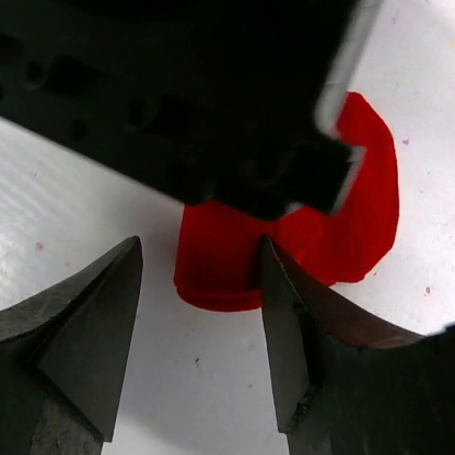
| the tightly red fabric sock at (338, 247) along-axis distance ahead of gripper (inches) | 0.6 |
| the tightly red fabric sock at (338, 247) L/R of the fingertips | right |
